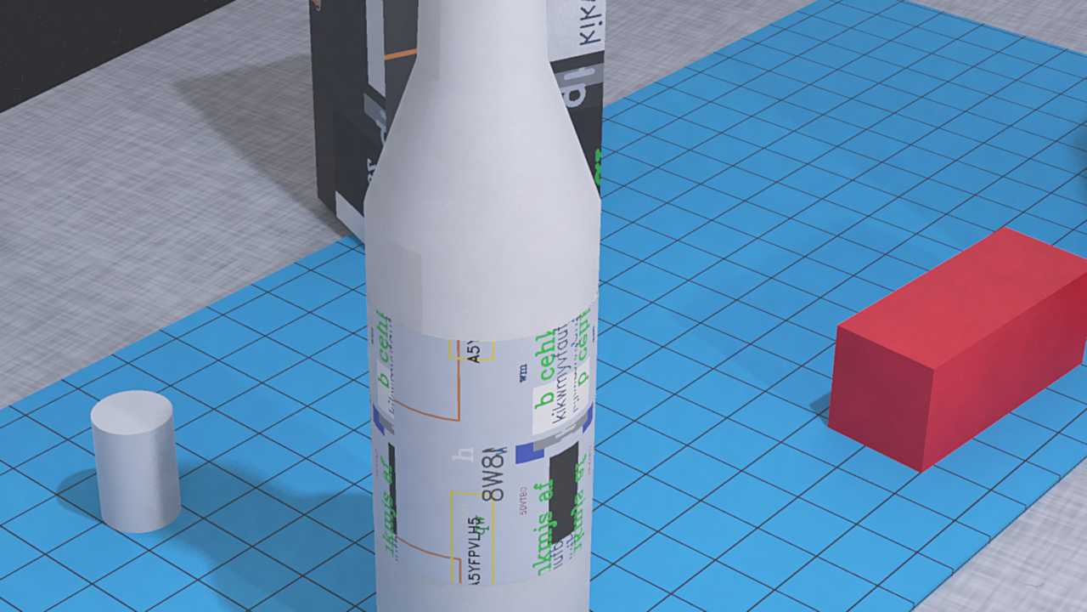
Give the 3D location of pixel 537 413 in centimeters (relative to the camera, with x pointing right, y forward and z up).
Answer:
(-0.1, 54.8, -2.7)

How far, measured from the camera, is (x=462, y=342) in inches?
20.99

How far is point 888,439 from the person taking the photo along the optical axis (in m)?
0.69

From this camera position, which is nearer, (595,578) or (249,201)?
(595,578)

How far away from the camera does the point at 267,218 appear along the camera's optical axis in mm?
837

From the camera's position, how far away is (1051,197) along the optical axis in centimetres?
85.5

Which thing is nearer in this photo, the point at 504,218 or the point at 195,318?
the point at 504,218

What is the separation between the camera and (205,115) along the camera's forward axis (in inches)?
36.09

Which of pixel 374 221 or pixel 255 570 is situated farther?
pixel 255 570

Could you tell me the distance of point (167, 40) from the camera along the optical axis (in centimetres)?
98.4

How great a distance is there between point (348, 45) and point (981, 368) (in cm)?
25.5

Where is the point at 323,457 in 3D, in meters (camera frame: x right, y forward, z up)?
(-0.070, 0.691, -0.048)

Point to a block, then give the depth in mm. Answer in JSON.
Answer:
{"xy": [959, 348], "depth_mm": 680}

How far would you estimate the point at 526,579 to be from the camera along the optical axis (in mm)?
573

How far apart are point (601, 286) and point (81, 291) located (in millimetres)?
189

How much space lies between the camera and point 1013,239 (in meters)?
0.74

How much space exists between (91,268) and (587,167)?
31.6cm

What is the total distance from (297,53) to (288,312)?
0.23m
